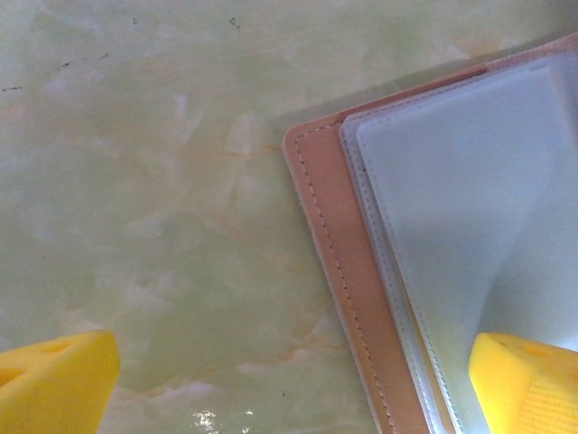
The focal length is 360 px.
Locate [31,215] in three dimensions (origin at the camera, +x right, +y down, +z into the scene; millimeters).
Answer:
(-75, 0, 102)

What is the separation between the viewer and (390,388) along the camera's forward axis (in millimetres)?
101

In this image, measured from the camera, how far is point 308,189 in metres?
0.10

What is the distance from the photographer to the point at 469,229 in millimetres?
99

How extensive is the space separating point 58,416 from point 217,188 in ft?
0.21

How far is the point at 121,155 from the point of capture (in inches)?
4.02

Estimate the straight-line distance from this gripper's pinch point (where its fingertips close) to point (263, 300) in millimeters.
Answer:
12

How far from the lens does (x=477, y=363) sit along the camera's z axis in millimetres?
92

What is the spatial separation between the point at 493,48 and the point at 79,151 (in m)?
0.12

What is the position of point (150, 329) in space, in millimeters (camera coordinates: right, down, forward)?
(-40, 32, 101)

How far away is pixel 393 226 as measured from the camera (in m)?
0.10

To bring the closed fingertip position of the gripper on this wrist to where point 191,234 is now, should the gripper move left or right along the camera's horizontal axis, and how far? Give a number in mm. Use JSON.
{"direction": "left", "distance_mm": 29}

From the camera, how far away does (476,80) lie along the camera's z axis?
10.1 cm

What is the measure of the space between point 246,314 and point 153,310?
0.03 m

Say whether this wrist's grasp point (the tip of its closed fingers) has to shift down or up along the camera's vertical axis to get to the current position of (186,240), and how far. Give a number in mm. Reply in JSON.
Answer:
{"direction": "up", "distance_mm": 23}

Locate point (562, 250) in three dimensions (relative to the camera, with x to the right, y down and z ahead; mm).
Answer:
(77, 9, 99)

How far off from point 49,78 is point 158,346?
0.276ft

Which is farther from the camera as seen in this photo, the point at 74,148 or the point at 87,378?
the point at 74,148

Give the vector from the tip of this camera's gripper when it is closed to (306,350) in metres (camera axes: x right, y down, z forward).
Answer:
(0.004, 0.008, 0.006)

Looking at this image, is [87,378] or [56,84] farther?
[56,84]

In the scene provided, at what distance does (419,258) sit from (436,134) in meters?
0.04

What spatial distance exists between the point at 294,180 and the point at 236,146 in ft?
0.06

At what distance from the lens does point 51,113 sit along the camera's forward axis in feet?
0.34

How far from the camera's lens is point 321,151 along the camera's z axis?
102mm

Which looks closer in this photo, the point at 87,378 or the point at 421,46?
the point at 87,378
